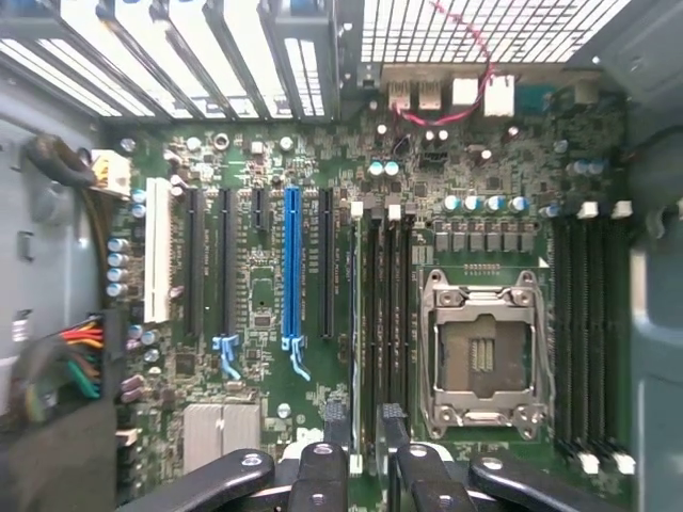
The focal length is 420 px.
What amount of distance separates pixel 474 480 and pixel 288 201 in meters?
0.193

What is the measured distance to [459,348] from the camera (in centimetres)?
25.7

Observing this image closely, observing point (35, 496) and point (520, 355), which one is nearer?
point (35, 496)

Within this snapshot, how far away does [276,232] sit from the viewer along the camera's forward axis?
264 millimetres

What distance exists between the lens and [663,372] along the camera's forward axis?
0.767ft

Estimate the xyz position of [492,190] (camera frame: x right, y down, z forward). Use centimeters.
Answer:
(9.5, -4.4, 26.3)

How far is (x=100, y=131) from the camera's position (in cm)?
26.3

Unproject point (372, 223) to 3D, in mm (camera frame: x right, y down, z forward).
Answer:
(19, -22, 249)

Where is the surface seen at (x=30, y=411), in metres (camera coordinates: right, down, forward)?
(-0.143, 0.069, 0.192)

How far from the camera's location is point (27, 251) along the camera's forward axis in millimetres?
207

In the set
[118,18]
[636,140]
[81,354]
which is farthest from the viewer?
[636,140]

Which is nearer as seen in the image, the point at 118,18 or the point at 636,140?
the point at 118,18

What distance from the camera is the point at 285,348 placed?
24.7cm

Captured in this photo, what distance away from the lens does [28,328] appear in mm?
208

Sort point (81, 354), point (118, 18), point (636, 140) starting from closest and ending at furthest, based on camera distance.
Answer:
1. point (118, 18)
2. point (81, 354)
3. point (636, 140)

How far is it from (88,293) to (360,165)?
184 mm

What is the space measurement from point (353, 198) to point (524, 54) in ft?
0.400

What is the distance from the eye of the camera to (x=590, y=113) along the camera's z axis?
26.5cm

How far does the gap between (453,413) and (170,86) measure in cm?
24.4

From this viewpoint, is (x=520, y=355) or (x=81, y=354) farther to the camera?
(x=520, y=355)

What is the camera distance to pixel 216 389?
0.860 feet

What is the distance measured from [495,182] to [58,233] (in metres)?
0.257

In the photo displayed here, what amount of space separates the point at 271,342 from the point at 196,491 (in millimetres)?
180
